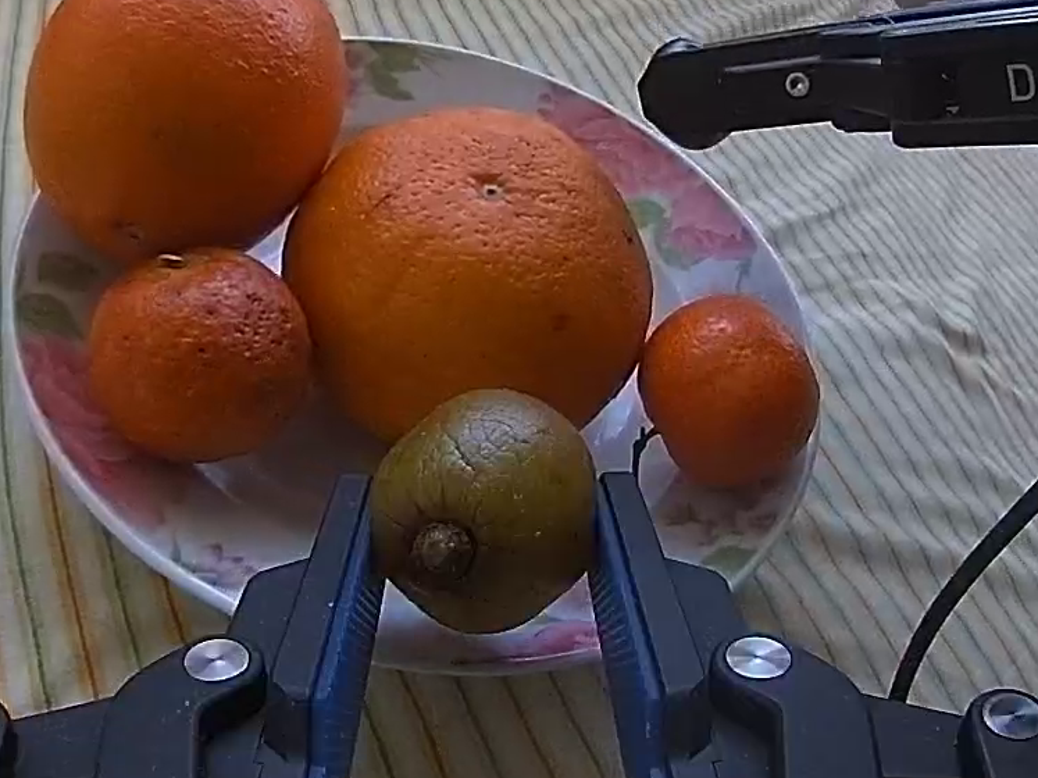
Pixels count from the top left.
Input: To drag the floral plate at x=649, y=186 across to the green-brown kiwi, does it go up or down in the image?
Output: down
Input: Someone wants to drag the green-brown kiwi to the floral plate at x=649, y=186. Do they drag it right or left in the picture?
Output: right
Input: Is the green-brown kiwi less broad than 62 millimetres? Return a boolean.
Output: true
Input: The floral plate at x=649, y=186 is the goal; which way does the green-brown kiwi move relative to the camera: farther or closer?
Output: farther
